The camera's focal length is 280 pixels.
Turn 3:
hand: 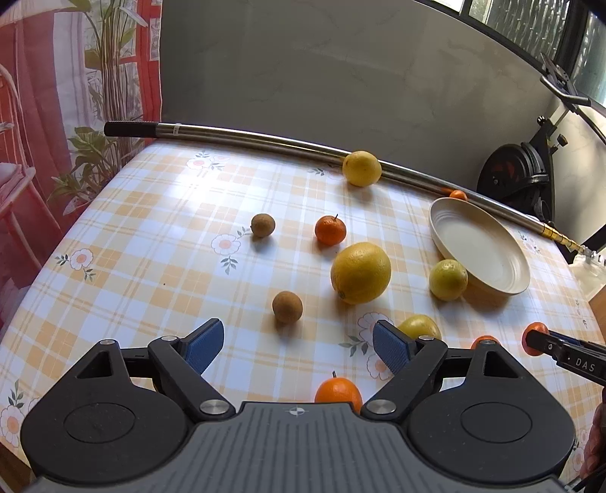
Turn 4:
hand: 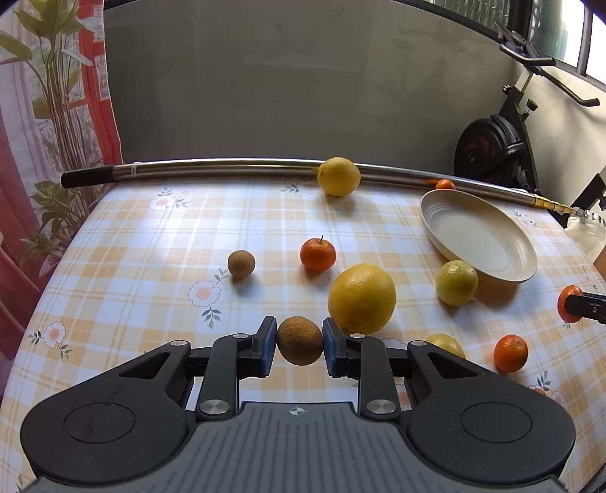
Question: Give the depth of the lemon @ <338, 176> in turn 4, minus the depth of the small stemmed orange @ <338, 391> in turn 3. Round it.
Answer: 0.18 m

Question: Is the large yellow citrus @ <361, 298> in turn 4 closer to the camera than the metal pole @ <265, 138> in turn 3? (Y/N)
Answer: Y

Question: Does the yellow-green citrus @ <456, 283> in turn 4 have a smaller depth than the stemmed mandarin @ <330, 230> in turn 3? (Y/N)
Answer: Y

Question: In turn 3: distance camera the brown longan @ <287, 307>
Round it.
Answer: ~0.24 m

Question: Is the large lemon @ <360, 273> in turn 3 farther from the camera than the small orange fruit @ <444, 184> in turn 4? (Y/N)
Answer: N

